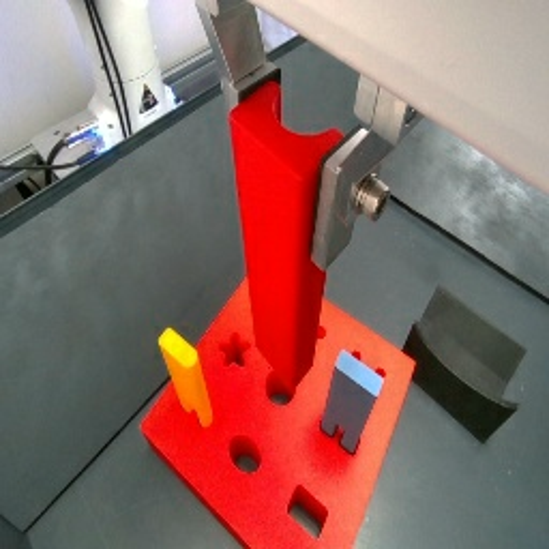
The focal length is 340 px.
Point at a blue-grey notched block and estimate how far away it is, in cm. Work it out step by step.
Pixel: (354, 387)
Edge pixels: (328, 394), (369, 411)
Size in the image = sqrt((369 - 328)^2 + (411 - 394)^2) = 44 px
Physical size: about 3.9 cm
Distance = focal length * physical size / size in the image = 340 * 3.9 / 44 = 30.1 cm
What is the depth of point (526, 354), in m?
0.46
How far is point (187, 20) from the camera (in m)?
0.94
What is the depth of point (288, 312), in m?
0.17
